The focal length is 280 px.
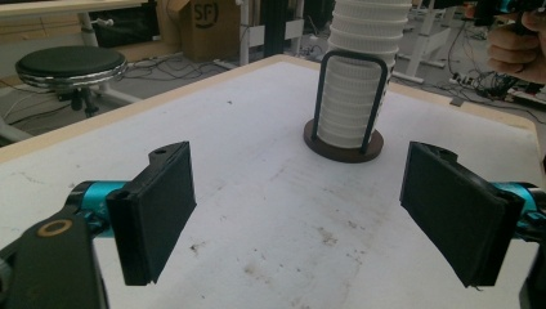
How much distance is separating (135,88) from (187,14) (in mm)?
867

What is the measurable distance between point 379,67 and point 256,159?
0.561 feet

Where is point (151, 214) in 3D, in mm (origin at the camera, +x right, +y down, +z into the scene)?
(-31, 15, 72)

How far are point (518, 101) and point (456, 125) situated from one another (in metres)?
2.561

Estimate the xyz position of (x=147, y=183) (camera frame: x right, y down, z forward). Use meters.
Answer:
(-0.032, 0.007, 0.072)

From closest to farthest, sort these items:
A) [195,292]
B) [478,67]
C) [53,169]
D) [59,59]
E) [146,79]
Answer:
[195,292], [53,169], [59,59], [146,79], [478,67]

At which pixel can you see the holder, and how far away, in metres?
[345,138], 0.343 metres

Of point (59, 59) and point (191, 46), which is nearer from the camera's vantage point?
point (59, 59)

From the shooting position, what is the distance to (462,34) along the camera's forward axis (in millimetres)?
3291

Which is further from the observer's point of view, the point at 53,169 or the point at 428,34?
the point at 428,34

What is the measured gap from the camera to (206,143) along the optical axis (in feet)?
1.198

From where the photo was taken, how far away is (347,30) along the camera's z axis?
285 millimetres

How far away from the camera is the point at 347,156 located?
0.343 m

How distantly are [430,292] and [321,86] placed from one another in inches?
8.94

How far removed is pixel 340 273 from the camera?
0.224 m

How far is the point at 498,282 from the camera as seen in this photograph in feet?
0.744

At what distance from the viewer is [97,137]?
14.26 inches

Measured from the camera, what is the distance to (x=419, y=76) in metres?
2.677
